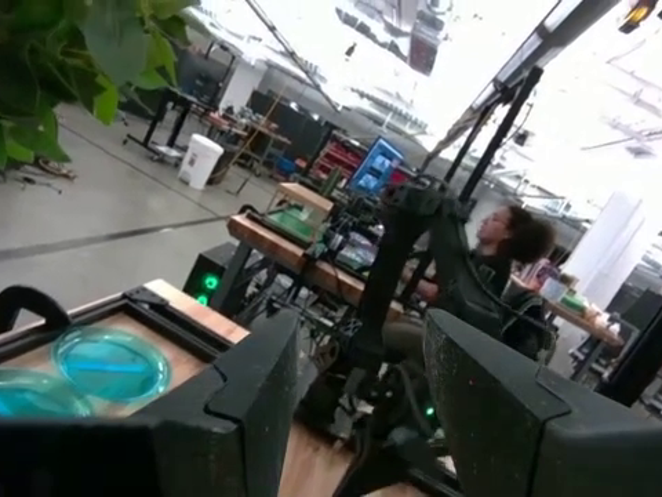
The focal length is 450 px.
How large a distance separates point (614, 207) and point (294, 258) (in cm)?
425.9

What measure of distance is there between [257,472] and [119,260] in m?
3.373

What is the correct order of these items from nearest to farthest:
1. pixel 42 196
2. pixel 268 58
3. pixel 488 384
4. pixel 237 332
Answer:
pixel 488 384 → pixel 237 332 → pixel 42 196 → pixel 268 58

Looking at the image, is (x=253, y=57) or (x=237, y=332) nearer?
(x=237, y=332)

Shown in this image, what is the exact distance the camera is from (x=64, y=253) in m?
2.828

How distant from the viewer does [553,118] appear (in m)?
4.947

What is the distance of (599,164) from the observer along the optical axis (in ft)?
16.072

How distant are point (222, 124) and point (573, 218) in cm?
446.3

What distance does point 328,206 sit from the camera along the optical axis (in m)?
2.274

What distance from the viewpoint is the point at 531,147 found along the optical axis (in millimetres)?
5100

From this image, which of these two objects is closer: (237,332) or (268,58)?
(237,332)

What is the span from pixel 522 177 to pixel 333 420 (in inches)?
200.47

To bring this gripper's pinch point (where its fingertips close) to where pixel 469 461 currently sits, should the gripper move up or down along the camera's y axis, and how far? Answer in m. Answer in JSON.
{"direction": "down", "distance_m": 0.019}

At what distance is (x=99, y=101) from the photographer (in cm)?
23.5

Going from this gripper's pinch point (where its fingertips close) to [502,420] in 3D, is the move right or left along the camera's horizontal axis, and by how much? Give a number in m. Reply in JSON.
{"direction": "right", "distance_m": 0.018}

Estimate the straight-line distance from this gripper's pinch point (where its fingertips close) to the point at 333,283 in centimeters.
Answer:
170.9

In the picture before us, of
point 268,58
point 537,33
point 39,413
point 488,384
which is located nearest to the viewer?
point 488,384

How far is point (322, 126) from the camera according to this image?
18.555ft

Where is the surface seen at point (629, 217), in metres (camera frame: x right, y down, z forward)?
(3.097, -0.321, 4.627)

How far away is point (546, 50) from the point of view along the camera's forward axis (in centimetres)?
259.4

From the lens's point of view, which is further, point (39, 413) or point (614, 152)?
point (614, 152)

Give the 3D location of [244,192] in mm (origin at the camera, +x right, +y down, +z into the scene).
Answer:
(-1171, -756, 6055)

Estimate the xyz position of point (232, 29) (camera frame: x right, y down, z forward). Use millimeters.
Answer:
(-1257, -2782, 5664)

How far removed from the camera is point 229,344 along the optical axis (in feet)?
2.632

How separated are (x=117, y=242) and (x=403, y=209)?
319.1 cm

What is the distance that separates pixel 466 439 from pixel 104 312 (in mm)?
743

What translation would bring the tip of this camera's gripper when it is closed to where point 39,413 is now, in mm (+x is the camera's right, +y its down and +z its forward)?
(-329, 161, 371)
